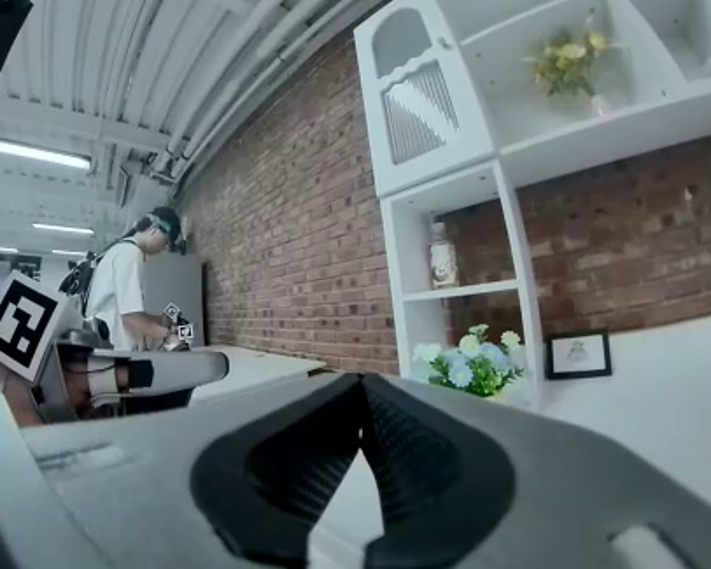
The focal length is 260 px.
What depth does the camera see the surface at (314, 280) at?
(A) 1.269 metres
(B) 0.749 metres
A

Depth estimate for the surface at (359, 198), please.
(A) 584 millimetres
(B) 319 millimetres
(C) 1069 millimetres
C

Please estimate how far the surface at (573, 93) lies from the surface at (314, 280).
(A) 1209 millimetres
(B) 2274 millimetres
A

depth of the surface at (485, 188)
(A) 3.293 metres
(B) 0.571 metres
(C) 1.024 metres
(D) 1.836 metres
B

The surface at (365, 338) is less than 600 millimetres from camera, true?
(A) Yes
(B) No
B

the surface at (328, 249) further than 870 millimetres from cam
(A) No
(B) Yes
B

